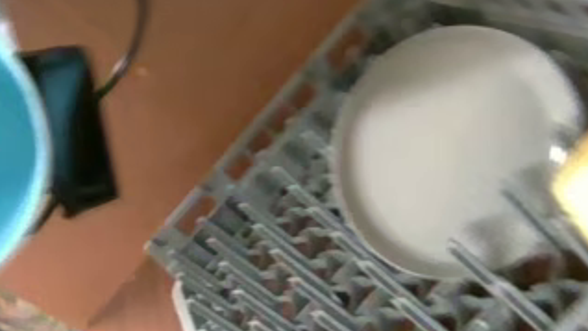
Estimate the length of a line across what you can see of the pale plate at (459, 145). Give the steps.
True size ≈ 18.6 cm
Opposite edges: (407, 271), (490, 28)
Size in the image = √((490 - 407)² + (271 - 28)²) = 257 px
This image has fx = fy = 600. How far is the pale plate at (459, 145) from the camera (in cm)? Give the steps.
Depth = focal length × true size / size in the image = 600 × 18.6 / 257 = 43.4 cm
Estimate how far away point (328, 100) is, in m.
0.757
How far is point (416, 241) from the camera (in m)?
0.457
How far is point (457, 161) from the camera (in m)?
0.456
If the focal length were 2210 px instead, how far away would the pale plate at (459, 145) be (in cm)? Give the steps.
Depth = focal length × true size / size in the image = 2210 × 18.6 / 257 = 159.9 cm
